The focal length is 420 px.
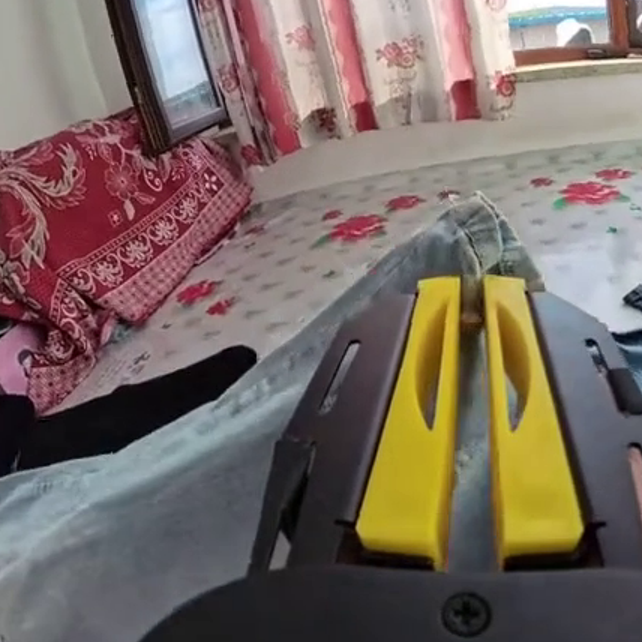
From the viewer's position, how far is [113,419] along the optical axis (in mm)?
957

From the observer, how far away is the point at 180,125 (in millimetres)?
1814

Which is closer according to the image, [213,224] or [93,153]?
[93,153]

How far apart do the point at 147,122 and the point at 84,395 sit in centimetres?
106.4

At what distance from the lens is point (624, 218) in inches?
42.82

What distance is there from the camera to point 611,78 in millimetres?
1387

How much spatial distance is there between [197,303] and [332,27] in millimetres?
1246

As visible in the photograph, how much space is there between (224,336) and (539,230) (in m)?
1.028

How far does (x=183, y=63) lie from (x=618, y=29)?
223.8 cm

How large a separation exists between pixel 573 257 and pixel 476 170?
3.107ft

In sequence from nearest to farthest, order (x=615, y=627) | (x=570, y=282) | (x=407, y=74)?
(x=615, y=627) < (x=570, y=282) < (x=407, y=74)

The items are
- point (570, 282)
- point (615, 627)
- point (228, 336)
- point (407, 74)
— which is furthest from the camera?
point (407, 74)

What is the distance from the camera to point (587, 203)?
124.3 centimetres

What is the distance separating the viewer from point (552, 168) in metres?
1.581

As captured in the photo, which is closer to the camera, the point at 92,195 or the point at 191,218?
the point at 92,195

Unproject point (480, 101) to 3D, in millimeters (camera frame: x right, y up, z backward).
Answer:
(643, 954, -1567)

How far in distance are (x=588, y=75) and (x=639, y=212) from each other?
2.714 feet

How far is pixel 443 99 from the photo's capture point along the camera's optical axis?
159.1cm

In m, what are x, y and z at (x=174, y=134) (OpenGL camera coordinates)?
(-0.674, 0.776, -1.728)

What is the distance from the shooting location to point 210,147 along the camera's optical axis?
1996 millimetres

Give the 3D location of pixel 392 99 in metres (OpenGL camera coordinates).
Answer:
(0.267, 0.966, -1.679)

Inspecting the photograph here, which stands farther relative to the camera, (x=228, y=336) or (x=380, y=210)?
(x=380, y=210)

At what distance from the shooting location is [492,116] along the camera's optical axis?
5.125 feet
